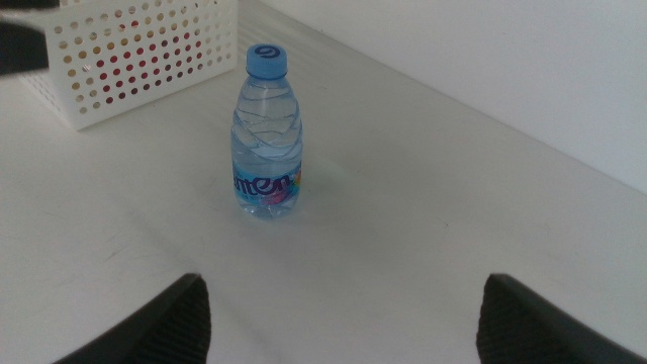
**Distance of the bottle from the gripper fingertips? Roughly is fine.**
272 millimetres away.

